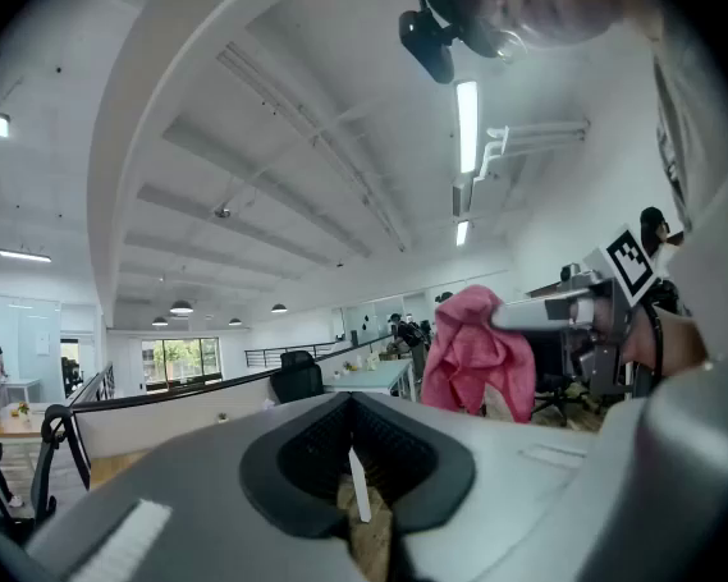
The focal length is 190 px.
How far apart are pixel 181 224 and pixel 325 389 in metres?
4.046

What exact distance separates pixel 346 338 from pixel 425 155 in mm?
5315

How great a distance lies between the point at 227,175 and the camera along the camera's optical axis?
7.480 feet

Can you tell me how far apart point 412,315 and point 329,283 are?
2891mm

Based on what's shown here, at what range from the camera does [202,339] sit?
16.565 ft

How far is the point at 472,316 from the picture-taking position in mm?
175

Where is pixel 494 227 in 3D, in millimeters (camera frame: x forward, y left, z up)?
(4465, -3419, 1696)

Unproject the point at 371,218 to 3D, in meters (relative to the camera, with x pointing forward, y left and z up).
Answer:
(4.199, -0.180, 1.638)

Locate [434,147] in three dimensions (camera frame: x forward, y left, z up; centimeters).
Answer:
(236.8, -102.7, 206.3)

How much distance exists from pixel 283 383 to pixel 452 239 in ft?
18.815

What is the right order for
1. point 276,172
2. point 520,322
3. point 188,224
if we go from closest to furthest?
point 520,322 → point 276,172 → point 188,224

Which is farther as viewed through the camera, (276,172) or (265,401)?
(276,172)

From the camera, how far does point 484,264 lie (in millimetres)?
5031

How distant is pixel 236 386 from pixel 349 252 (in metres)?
5.244

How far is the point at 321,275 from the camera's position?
6.450 meters

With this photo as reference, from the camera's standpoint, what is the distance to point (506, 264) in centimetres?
478.8

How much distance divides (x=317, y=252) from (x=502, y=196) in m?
4.900

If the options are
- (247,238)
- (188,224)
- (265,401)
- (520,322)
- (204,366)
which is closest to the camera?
(520,322)

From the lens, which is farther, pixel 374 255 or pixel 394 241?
pixel 374 255

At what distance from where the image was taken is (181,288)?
450.6 cm

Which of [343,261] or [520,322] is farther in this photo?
[343,261]

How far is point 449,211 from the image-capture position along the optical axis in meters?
4.074

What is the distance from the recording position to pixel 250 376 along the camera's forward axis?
4.189 feet
